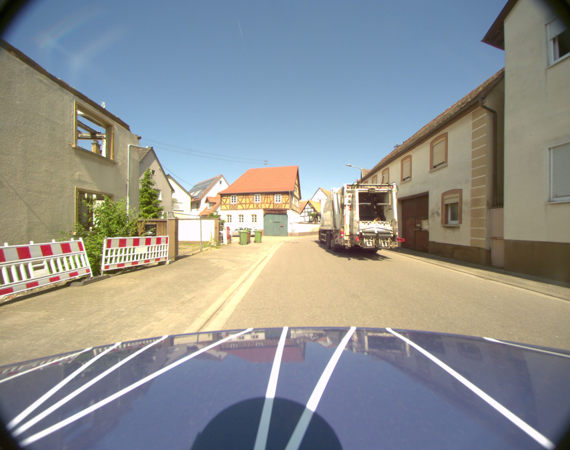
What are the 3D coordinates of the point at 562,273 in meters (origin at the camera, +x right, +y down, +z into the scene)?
(7.20, 1.21, 5.21)

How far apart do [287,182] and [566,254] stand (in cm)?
2593

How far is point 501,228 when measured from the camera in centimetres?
687

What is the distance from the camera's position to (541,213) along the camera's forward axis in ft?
18.4

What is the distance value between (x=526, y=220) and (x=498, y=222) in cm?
107

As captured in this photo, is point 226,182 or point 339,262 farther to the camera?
point 226,182

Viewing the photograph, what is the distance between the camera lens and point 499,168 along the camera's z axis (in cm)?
738

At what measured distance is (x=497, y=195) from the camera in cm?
725

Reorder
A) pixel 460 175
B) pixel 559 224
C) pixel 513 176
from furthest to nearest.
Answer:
pixel 460 175 → pixel 513 176 → pixel 559 224

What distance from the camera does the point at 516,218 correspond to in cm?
617

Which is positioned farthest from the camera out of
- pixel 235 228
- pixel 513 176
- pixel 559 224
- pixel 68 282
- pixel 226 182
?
pixel 226 182

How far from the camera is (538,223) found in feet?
18.6

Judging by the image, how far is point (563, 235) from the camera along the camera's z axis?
5.18 meters

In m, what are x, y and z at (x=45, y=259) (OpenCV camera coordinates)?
(-5.39, 0.72, 4.48)

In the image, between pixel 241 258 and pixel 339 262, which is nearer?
pixel 339 262

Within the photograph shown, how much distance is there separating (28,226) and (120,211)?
2228 mm

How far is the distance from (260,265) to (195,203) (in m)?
38.6

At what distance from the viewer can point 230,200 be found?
30527mm

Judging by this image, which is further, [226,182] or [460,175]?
[226,182]

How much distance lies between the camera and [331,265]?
800cm

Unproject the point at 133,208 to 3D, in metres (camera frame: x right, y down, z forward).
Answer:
(-6.35, -0.79, 8.32)

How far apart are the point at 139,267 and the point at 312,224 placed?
26.9 meters

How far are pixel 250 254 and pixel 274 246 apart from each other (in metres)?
4.32
